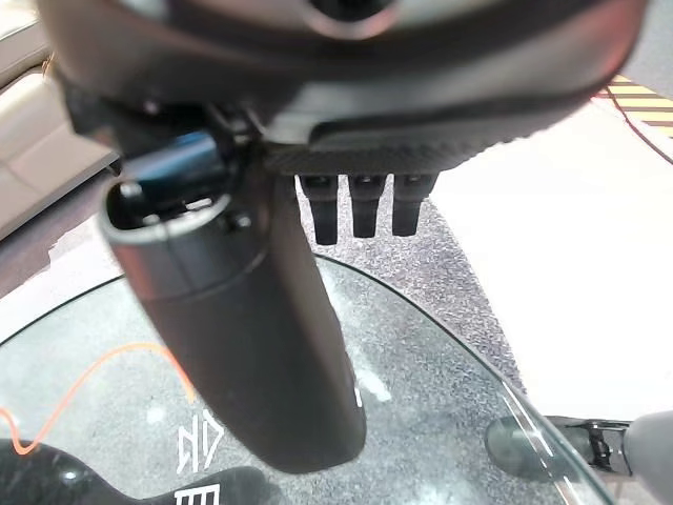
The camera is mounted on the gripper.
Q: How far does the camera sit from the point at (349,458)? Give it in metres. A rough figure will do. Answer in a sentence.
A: The depth of the point at (349,458) is 0.09 m.
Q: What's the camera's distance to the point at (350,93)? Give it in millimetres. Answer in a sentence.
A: From where the picture was taken, the point at (350,93) is about 46 mm away.
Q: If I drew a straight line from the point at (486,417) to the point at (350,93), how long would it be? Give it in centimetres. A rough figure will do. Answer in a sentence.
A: A string stretched from the point at (486,417) to the point at (350,93) would measure 13 cm.
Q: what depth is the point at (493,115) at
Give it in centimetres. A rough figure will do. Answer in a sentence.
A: Looking through the camera, the point at (493,115) is about 5 cm away.
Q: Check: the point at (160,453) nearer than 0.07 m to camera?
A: No.
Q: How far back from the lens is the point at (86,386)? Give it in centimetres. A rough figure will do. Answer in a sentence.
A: In this image, the depth of the point at (86,386) is roughly 17 cm.
